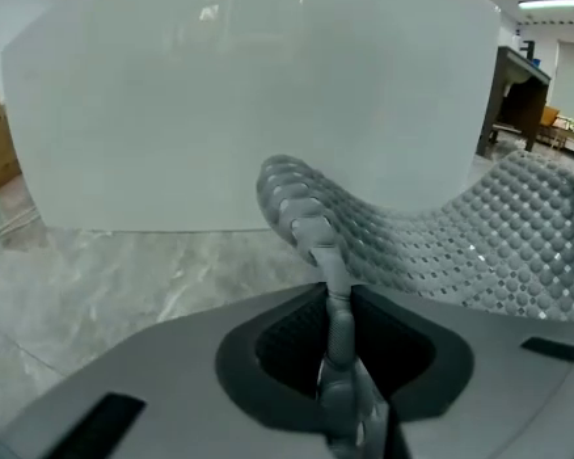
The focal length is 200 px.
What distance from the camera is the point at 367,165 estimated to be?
1.242ft

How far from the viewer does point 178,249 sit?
41.5 centimetres

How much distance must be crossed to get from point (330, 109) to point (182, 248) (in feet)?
1.332

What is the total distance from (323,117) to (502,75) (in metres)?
1.340

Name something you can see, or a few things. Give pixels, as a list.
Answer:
- mat (505, 236)

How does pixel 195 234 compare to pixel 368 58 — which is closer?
pixel 368 58

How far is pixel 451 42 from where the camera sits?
0.202 meters

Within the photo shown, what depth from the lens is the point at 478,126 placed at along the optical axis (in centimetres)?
31.2

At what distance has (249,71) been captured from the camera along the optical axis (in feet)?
0.912

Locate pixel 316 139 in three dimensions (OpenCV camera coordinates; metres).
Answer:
(0.052, -0.171, 0.349)

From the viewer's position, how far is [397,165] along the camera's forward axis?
0.378 m

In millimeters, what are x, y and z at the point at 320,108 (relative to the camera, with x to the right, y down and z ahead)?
(53, -220, 313)

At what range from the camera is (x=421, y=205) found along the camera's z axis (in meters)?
0.439

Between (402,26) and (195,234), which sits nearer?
(402,26)

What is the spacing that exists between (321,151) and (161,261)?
0.387m

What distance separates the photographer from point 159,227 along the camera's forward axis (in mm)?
457

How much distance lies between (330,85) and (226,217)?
34.3 cm

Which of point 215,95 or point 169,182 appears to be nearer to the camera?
point 215,95
